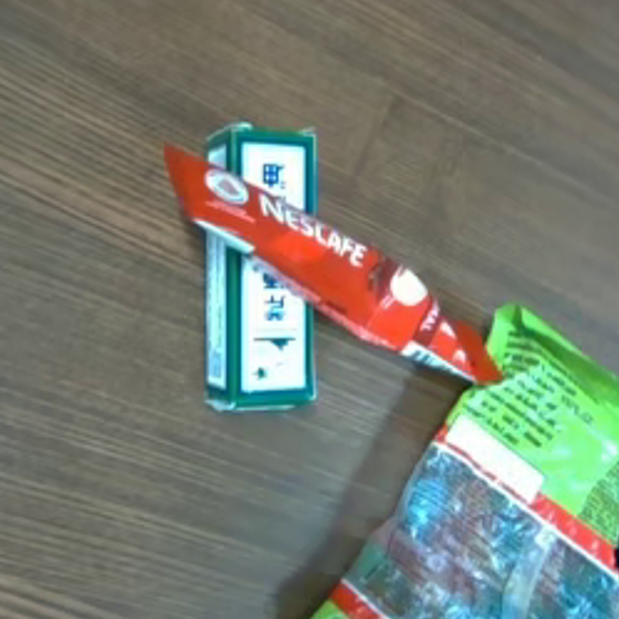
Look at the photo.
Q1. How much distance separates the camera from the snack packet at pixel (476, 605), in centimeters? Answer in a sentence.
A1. Relative to the camera, the snack packet at pixel (476, 605) sits at a depth of 30.7 centimeters.

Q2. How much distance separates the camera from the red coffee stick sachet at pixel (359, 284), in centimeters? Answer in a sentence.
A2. Relative to the camera, the red coffee stick sachet at pixel (359, 284) sits at a depth of 28.3 centimeters.

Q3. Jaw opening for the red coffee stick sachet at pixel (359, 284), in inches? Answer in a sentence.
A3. The red coffee stick sachet at pixel (359, 284) has a width of 1.0 inches.

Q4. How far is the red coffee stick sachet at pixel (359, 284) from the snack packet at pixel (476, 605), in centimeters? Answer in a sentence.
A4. The distance from the red coffee stick sachet at pixel (359, 284) to the snack packet at pixel (476, 605) is 13.5 centimeters.

